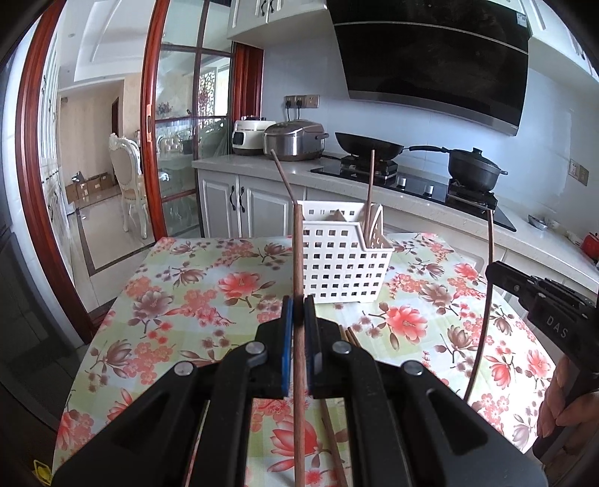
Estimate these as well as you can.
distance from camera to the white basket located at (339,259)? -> 322 mm
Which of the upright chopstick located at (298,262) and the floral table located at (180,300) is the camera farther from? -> The floral table
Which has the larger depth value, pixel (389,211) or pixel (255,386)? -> Pixel (389,211)
